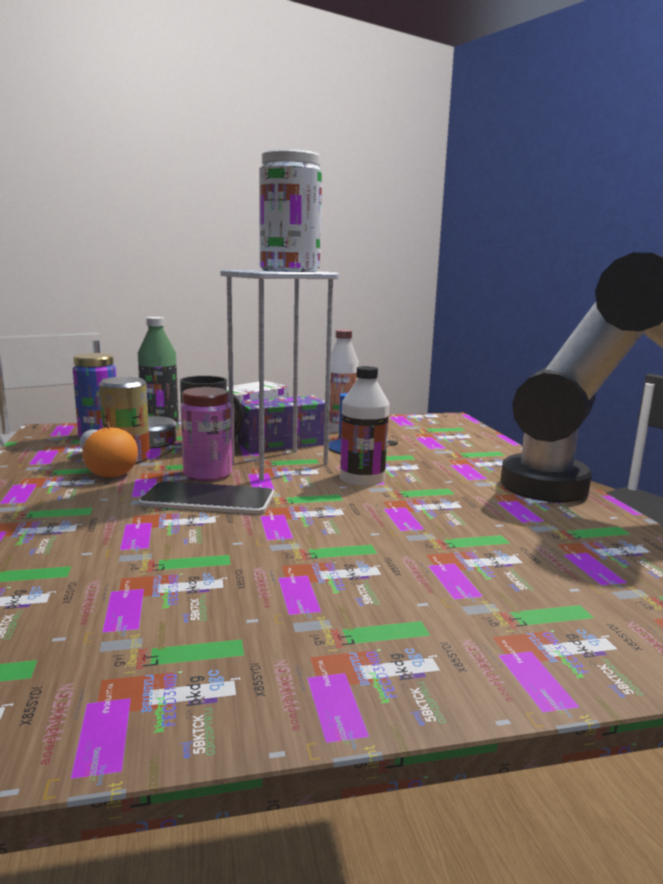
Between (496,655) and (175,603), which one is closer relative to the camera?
(496,655)

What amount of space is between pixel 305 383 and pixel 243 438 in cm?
303.9

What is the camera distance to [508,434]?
408.6cm

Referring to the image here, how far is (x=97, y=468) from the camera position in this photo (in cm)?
85.7

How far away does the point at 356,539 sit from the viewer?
0.712 meters

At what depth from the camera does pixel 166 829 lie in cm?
135.0

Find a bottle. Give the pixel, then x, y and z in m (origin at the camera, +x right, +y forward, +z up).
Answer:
[159, 370], at (-0.294, 1.079, 0.122)

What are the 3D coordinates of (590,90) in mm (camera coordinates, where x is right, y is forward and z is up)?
(1356, 3314, 1844)

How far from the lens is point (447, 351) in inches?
175.06

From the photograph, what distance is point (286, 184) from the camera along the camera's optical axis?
2.698 feet

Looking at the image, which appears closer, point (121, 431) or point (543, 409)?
point (543, 409)

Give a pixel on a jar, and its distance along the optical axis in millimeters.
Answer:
(206, 433), 856 millimeters

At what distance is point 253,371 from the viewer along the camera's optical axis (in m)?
3.822

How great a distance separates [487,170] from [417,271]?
0.756m

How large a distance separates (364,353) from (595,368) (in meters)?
3.492

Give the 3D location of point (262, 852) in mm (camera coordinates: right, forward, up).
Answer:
(-141, 1303, -846)

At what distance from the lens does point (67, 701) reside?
443mm

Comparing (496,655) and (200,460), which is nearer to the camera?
(496,655)

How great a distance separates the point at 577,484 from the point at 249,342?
3104 mm
